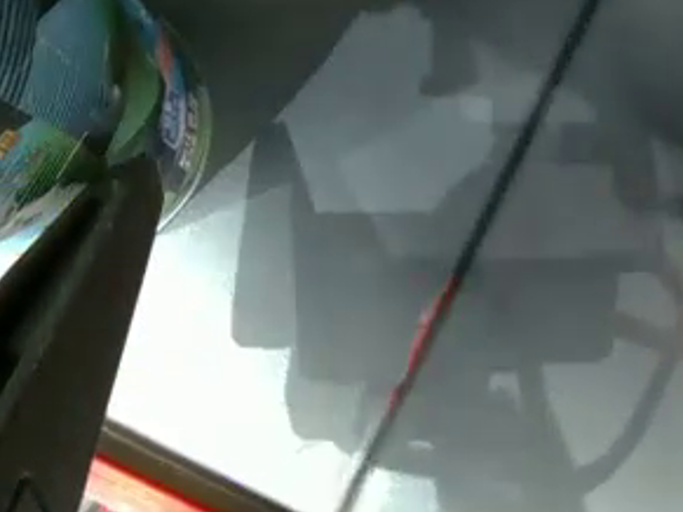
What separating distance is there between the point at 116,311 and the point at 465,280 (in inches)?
4.51

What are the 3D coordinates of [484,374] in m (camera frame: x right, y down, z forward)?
(0.038, 0.031, 0.204)

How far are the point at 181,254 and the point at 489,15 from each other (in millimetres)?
107

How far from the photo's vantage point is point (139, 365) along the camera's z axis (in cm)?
20.0

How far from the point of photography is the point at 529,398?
20.4 centimetres

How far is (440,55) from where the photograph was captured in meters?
0.210

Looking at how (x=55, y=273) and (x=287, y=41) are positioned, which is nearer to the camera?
(x=55, y=273)

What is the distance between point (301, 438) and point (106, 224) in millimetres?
106

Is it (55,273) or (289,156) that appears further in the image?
(289,156)

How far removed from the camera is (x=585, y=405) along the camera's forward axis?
20.5 centimetres

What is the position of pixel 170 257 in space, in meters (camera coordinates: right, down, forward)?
(-0.044, 0.000, 0.203)

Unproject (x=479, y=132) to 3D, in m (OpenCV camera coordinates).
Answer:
(0.038, -0.034, 0.209)

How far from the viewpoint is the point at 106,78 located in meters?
0.124

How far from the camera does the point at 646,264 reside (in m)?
0.208

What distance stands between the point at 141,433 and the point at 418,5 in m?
0.135

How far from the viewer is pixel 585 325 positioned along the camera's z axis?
0.206 meters

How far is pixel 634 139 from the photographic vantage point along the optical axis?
0.690ft

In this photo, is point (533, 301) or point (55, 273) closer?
point (55, 273)

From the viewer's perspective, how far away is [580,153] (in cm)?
21.0

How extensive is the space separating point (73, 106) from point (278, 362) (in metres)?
0.102

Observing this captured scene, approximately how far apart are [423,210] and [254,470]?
0.080 metres
